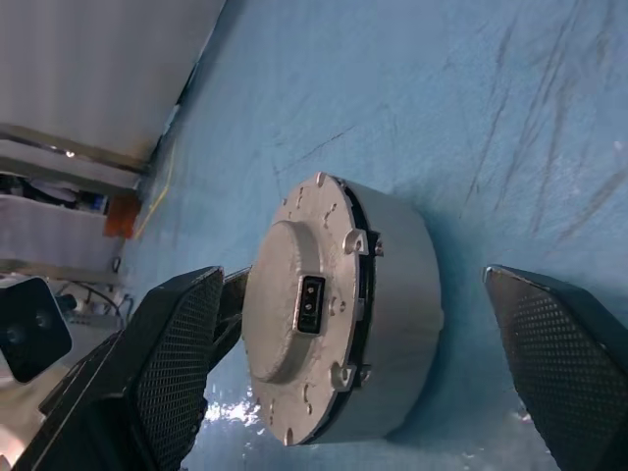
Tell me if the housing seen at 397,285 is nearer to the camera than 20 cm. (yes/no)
Yes.
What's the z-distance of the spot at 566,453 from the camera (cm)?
7.1
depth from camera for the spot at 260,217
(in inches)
11.4
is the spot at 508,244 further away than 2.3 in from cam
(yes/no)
Yes.
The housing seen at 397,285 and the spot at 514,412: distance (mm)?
46
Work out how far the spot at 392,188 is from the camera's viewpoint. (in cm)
16.9
